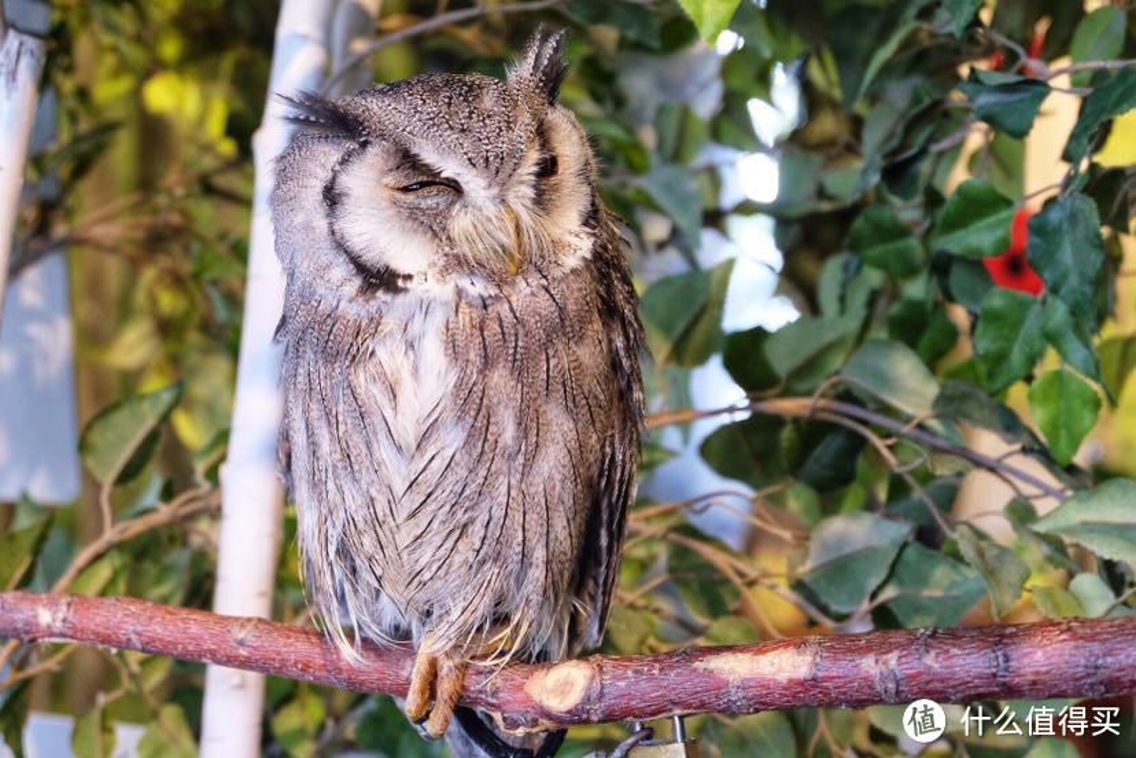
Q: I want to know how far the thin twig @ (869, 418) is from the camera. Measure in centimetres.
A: 63.6 centimetres
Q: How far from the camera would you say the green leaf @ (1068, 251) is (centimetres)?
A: 55.4 centimetres
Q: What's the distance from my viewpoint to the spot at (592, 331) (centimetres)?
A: 58.5 centimetres
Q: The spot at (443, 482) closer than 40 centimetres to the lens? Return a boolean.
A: false
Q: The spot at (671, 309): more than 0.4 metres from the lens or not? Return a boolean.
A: true
